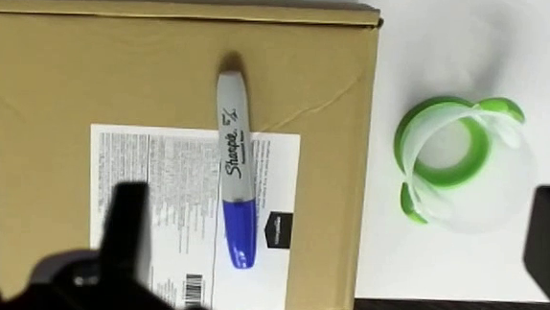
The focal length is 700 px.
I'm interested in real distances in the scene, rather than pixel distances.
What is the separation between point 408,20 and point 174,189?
21.9 cm

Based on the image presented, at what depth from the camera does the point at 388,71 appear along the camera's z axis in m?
0.548

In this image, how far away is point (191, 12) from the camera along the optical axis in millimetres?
436

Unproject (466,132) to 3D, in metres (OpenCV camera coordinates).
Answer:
(0.148, -0.018, 0.567)

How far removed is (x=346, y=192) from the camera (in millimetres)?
483

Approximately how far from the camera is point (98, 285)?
11.1 centimetres

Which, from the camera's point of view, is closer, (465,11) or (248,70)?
(248,70)

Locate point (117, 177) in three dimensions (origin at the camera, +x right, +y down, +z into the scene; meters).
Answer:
(-0.106, 0.015, 0.463)

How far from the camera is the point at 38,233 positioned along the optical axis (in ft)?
1.540

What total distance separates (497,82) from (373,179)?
0.121 metres

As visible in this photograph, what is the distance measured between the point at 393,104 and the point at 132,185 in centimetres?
42.7

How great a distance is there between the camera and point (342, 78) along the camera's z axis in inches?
18.02

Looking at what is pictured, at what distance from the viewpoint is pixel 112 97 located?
0.446 m

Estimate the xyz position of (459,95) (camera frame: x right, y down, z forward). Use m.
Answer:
(0.141, -0.046, 0.559)

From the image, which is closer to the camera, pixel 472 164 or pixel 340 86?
pixel 340 86

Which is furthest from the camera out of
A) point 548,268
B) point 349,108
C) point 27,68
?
point 349,108

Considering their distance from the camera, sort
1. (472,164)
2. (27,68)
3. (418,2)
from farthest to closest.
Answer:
1. (472,164)
2. (418,2)
3. (27,68)

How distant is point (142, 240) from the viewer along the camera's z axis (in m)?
0.130

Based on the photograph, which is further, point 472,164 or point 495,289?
point 495,289

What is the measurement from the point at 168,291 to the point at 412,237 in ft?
0.708

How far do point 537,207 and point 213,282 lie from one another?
35.3 cm

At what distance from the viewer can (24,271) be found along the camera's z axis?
47.6 centimetres

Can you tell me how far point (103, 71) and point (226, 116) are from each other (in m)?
0.084
